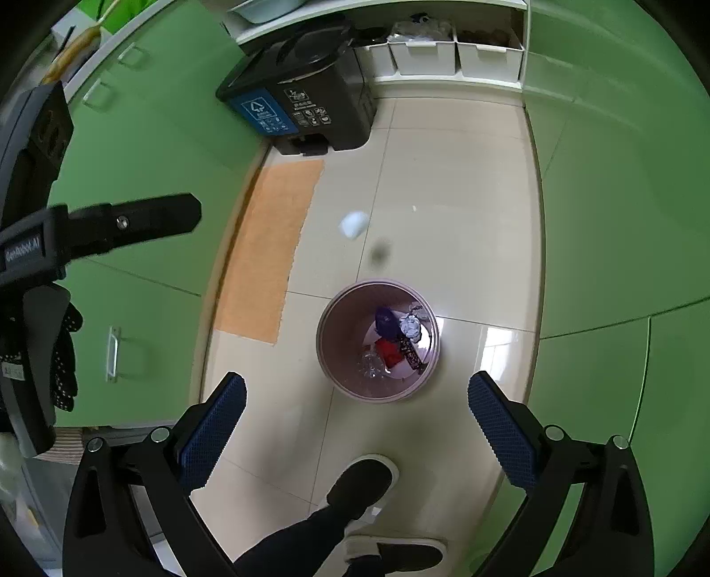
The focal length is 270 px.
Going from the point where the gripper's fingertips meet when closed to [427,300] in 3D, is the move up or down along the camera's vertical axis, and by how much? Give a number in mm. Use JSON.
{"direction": "up", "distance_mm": 37}

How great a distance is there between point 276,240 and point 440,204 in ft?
1.63

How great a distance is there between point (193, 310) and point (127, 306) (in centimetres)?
24.4

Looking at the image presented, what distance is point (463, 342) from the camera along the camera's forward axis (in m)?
0.59

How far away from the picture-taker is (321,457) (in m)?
0.64

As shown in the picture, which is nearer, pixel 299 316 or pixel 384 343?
pixel 384 343

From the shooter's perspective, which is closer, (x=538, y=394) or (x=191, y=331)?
(x=538, y=394)

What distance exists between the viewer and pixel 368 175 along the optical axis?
756mm

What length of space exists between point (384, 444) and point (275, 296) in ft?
1.66

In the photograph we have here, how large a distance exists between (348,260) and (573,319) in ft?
1.81

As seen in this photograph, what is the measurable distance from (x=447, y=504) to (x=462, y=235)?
0.69 m

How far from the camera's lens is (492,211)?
0.62 m

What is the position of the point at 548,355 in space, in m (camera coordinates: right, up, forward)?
(0.371, -0.106, 0.424)

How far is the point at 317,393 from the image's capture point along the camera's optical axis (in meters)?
0.68

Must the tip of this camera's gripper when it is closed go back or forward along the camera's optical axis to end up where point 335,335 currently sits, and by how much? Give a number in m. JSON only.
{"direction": "forward", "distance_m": 0.392}

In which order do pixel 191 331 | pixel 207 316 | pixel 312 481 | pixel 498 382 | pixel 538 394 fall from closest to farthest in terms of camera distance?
pixel 538 394, pixel 498 382, pixel 312 481, pixel 191 331, pixel 207 316

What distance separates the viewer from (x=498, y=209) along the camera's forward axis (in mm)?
620

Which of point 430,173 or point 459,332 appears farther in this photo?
point 430,173

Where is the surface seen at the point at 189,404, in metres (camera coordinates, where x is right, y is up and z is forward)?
(-0.565, -0.350, 0.752)

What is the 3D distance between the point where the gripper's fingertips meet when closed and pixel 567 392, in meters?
0.38

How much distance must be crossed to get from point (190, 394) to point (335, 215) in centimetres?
74.8

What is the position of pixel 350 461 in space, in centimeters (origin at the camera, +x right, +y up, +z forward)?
(-1.6, -41.6, 61.8)

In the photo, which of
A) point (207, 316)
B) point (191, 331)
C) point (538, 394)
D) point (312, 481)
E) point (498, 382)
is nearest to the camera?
point (538, 394)

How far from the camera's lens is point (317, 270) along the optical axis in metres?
0.74

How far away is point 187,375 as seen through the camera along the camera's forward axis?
73.9 cm

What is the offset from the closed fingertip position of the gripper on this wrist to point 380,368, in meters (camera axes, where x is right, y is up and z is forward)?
(0.055, -0.118, 0.482)

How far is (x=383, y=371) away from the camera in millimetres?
607
